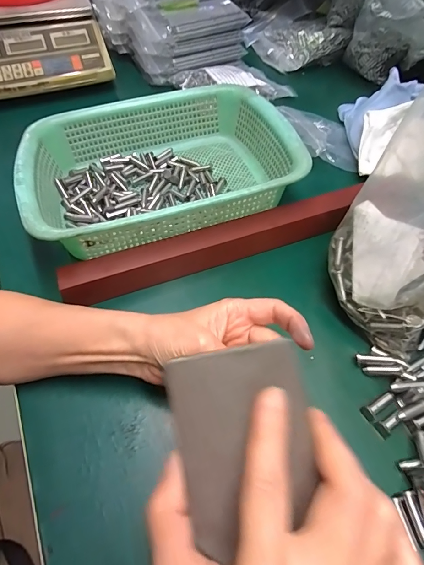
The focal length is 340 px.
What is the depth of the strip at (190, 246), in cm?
36.0
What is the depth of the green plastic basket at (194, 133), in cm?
41.4
